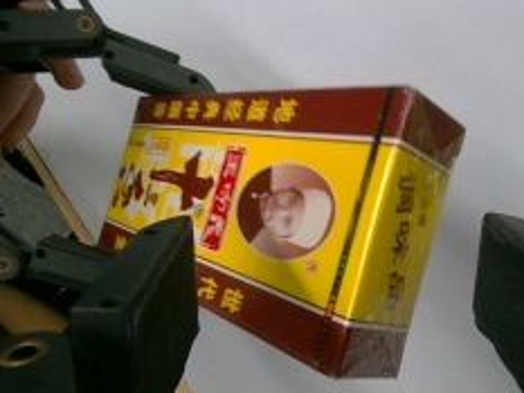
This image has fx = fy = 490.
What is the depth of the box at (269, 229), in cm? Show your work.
Actual size ≈ 5.8 cm
Edge pixels: (243, 326), (308, 90)
Apparent size = sqrt((308 - 243)^2 + (326 - 90)^2) = 245 px
Depth = focal length * actual size / apparent size = 490 * 5.8 / 245 = 11.6 cm
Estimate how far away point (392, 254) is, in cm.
10.2
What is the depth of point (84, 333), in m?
0.064
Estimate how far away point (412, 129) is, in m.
0.099
